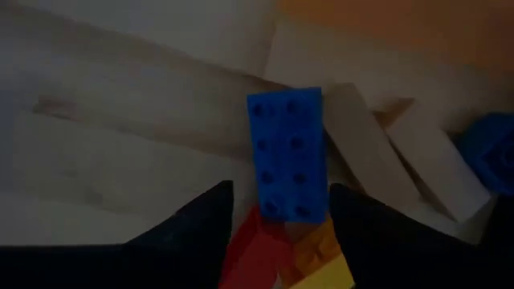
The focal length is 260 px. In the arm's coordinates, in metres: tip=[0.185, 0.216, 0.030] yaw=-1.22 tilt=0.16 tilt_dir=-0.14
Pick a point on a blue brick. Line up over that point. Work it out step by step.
Blue brick: at (287, 152)
Spot straight below the gripper: (279, 176)
Error right in the picture ≈ 0.003 m
Error up in the picture ≈ 0.012 m
Picture right, in the arm's axes = (cos(yaw), sin(yaw)) = (cos(-1.22), sin(-1.22)) = (0.344, -0.939)
Picture up, in the arm's axes = (-sin(yaw), cos(yaw)) = (0.939, 0.344)
Move = error right · picture right + error up · picture up = 0.003 · (0.344, -0.939) + 0.012 · (0.939, 0.344) = (0.012, 0.001) m
Target = tip + move = (0.185, 0.216) + (0.012, 0.001) = (0.197, 0.217) m
Length of the move = √(0.012² + 0.001²) = 0.012 m
Lined up before moving (within 0.02 m)? 0.012 < 0.02, so yes
